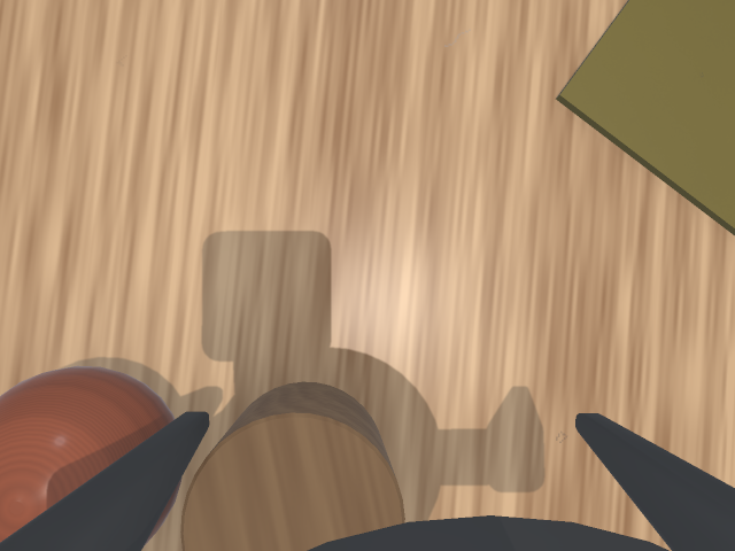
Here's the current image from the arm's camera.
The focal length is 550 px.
| which nearer the cylinder at (293, 476) vs the tile at (667, 95) | the cylinder |
| the ball at (69, 436) z distance from camera | 13 centimeters |
| camera depth of the surface at (252, 330) | 18 centimeters |
| lens-to-surface at (210, 86) distance | 19 centimeters |
